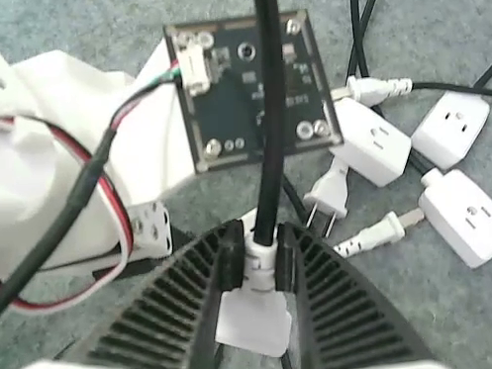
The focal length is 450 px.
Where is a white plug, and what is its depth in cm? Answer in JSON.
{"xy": [462, 213], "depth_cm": 24.7}
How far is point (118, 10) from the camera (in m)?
0.283
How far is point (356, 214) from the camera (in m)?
0.262
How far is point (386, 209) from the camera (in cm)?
26.6
